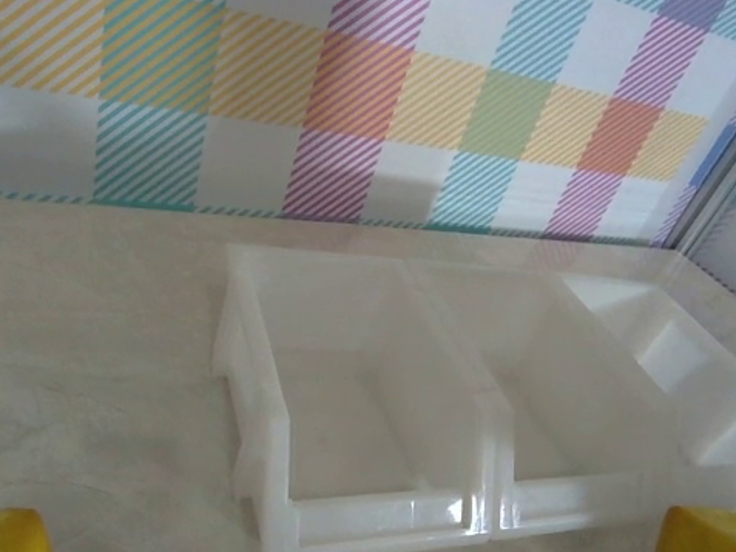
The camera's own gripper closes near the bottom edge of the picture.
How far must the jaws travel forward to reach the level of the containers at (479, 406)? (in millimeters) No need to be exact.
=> 189
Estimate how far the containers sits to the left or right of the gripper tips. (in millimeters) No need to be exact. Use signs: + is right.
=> 67
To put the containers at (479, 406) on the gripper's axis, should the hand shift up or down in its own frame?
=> down
